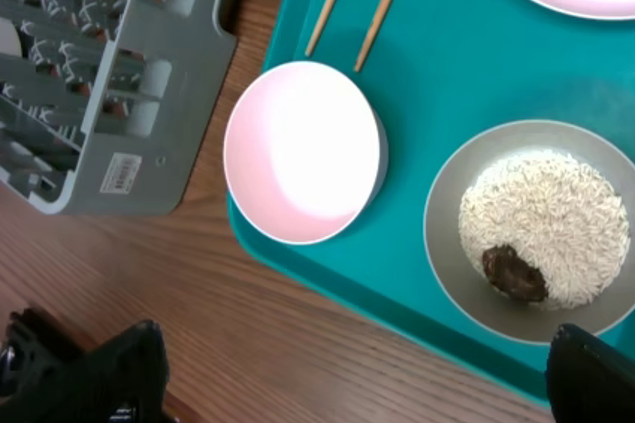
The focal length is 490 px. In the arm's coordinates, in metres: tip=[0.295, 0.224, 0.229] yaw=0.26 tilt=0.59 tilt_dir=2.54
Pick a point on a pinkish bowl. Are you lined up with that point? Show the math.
Pinkish bowl: at (304, 151)
Going straight down, the gripper lands at: (498, 232)
Gap right in the picture ≈ -0.140 m
Gap up in the picture ≈ 0.051 m
Picture right, in the arm's axes = (cos(yaw), sin(yaw)) = (cos(0.26), sin(0.26)) = (0.966, 0.257)
Picture up, in the arm's axes = (-sin(yaw), cos(yaw)) = (-0.257, 0.966)
Move = gap right × picture right + gap up × picture up = -0.140 × (0.966, 0.257) + 0.051 × (-0.257, 0.966) = (-0.148, 0.013) m
Goal = tip + move = (0.295, 0.224) + (-0.148, 0.013) = (0.147, 0.237) m
Distance to move = √((-0.148)² + 0.013²) = 0.149 m
Lined up (within 0.02 m)? 0.149 ≥ 0.02, so no
